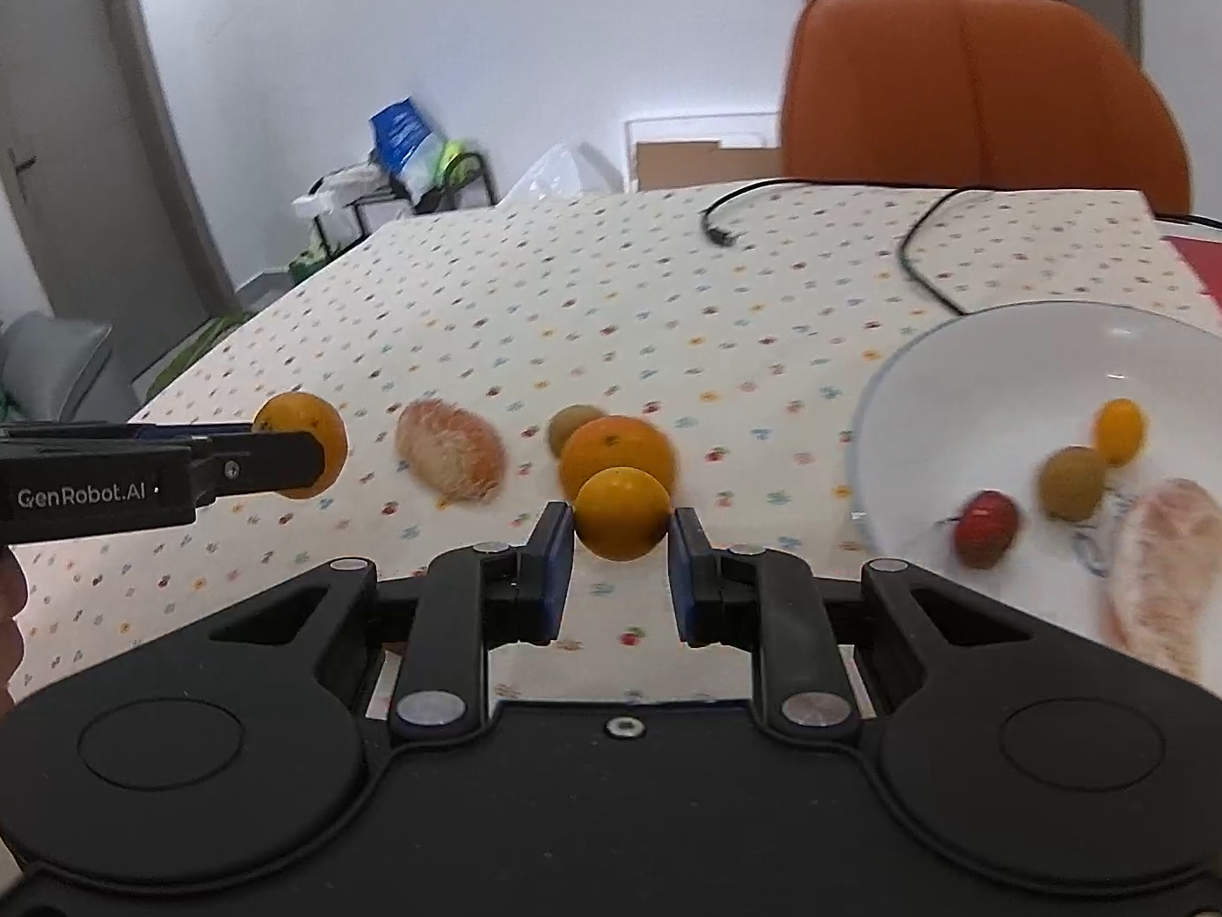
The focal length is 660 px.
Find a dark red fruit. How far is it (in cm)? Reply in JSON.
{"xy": [990, 521], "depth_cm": 17.5}
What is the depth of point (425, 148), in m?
1.86
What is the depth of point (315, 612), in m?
0.07
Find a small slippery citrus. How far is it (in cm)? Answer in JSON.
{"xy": [623, 505], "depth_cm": 13.1}
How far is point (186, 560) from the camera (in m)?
0.26
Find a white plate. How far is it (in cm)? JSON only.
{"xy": [980, 398], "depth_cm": 23.5}
